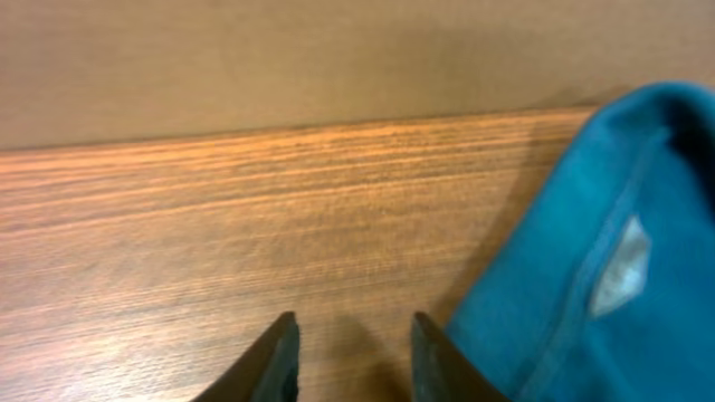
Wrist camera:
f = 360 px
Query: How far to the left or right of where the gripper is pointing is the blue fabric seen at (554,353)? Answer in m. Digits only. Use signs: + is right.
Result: 0.063
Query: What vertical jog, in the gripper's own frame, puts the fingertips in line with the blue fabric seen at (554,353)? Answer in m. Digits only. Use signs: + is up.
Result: -0.021
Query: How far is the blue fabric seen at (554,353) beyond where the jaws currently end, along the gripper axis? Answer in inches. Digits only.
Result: 0.4
